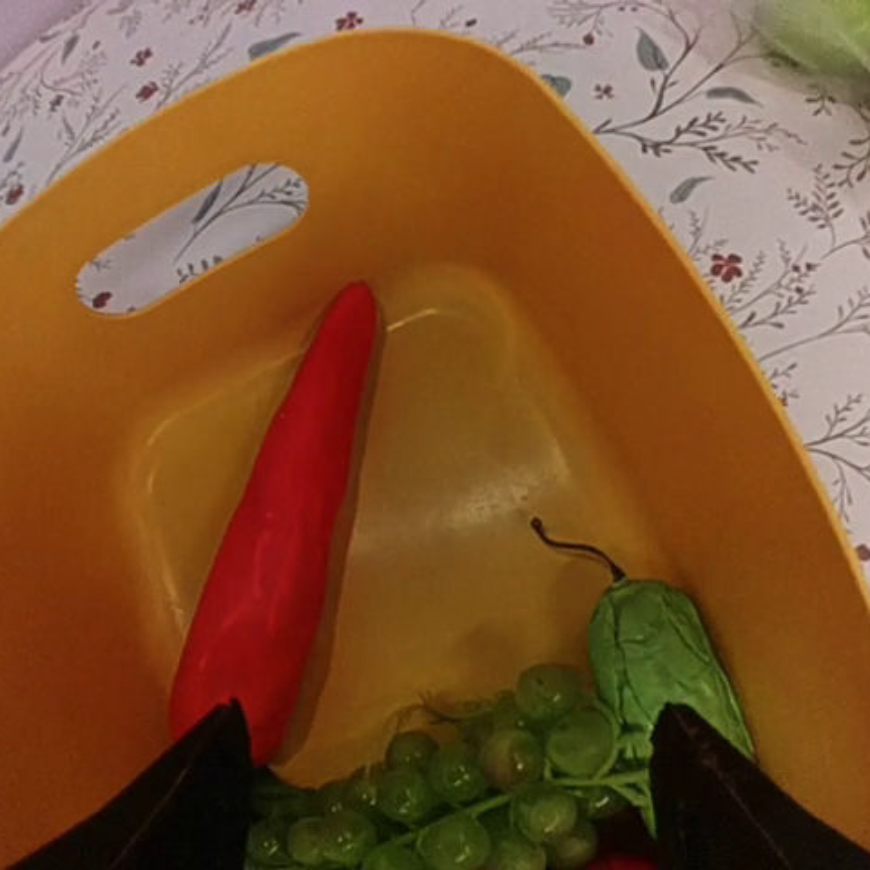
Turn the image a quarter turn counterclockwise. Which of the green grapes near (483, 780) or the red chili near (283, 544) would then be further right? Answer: the green grapes
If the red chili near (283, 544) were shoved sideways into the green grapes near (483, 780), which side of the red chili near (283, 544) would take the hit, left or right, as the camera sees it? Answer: right
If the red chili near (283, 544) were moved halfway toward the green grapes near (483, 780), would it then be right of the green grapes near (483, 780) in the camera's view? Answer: no
